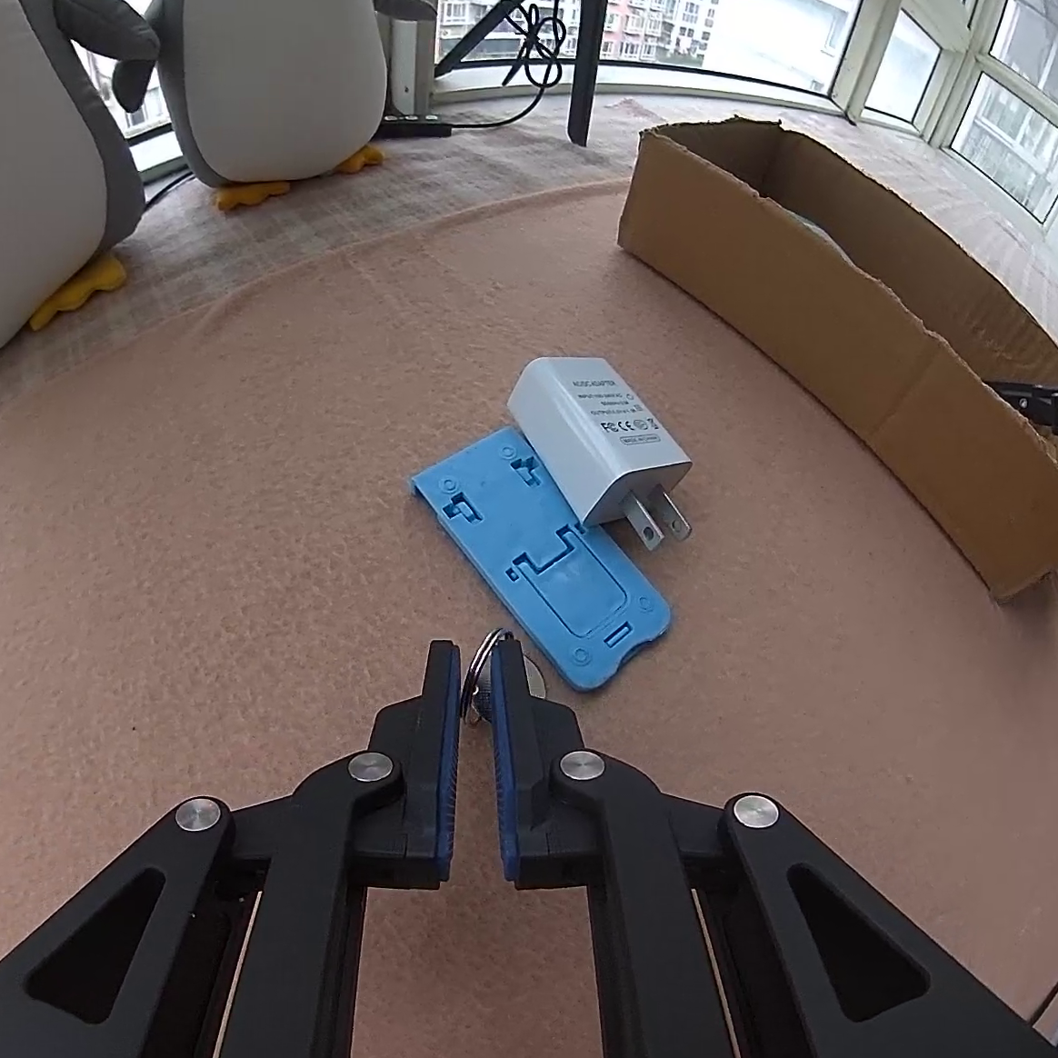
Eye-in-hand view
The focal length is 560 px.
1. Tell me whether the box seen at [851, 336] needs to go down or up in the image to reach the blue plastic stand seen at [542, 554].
down
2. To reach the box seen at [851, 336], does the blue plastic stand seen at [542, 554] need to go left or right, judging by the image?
right
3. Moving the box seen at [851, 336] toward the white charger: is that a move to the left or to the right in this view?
left
